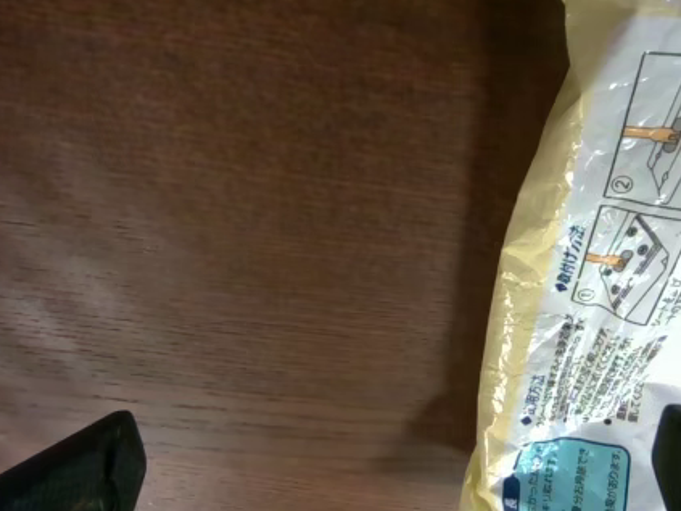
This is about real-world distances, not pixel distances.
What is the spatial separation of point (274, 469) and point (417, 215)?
0.121 meters

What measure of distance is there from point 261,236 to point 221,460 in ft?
0.327

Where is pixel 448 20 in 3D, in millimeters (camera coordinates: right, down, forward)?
(27, -59, 128)

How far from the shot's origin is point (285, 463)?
0.674 feet

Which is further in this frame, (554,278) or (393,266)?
(393,266)

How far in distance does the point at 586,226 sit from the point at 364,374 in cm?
9.4

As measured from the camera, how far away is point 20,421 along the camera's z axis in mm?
213

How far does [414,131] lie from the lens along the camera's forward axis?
14.1 centimetres

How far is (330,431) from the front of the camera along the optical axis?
195mm

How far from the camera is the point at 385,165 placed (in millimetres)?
147

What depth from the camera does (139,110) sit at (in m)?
0.150

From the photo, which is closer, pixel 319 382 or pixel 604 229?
pixel 604 229

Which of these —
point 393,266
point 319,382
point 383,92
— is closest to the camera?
point 383,92

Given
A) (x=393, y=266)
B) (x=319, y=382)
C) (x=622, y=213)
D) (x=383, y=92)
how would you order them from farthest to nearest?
1. (x=319, y=382)
2. (x=393, y=266)
3. (x=383, y=92)
4. (x=622, y=213)

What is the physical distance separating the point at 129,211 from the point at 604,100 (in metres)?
0.135

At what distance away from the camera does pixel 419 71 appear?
13.4 cm

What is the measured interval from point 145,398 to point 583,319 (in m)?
0.155

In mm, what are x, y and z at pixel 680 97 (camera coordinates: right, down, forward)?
(71, -33, 102)

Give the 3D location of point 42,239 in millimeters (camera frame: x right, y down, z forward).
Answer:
(-92, -5, 174)

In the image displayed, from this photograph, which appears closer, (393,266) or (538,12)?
(538,12)

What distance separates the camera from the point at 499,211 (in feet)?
0.485

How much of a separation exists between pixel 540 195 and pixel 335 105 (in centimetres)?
5.9

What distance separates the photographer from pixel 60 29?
0.471 feet
